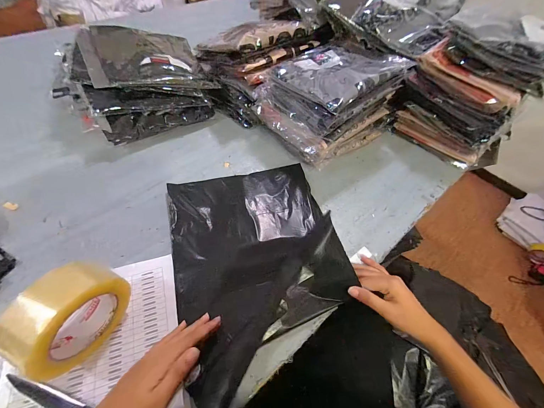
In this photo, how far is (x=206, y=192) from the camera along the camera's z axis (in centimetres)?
47.4

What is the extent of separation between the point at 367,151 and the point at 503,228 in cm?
123.7

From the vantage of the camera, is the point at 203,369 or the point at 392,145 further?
the point at 392,145

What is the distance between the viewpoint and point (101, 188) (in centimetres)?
49.1

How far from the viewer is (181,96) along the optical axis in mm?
561

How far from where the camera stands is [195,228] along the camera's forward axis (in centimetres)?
43.6

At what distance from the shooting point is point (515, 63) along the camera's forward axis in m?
0.43

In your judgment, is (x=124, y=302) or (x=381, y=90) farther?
(x=381, y=90)

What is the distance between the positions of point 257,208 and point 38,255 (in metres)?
0.35

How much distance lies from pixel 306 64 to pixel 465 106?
1.079ft

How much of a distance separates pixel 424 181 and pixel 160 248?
1.816 feet

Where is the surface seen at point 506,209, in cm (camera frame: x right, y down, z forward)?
(136.4, 3.4, 146.7)

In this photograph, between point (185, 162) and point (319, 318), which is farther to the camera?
point (185, 162)

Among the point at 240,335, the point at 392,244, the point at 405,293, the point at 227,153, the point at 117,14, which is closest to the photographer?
the point at 240,335

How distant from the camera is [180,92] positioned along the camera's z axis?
1.826ft

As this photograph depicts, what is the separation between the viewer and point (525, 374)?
0.94 meters

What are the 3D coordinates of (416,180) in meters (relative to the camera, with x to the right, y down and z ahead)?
(0.320, -0.051, 0.558)

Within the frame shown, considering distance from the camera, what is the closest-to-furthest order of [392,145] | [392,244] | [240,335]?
1. [240,335]
2. [392,244]
3. [392,145]

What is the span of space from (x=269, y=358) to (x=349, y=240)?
9.12 inches

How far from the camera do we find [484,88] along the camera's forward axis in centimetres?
46.7

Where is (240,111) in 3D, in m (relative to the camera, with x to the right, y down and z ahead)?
(-0.076, -0.223, 0.607)

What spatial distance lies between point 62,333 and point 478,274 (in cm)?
160.0

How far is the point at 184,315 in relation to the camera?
1.180 feet
